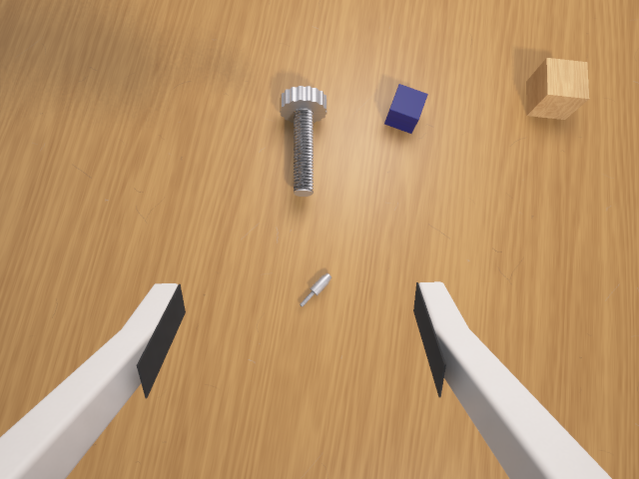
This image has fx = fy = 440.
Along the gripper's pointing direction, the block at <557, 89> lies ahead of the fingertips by 32.7 centimetres.
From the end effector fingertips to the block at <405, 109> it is 32.9 centimetres.
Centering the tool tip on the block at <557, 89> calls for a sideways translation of 24.4 centimetres right.
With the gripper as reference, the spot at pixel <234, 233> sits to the left.
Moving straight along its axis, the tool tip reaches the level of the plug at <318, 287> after 21.2 centimetres.
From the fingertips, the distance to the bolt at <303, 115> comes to 30.4 centimetres.
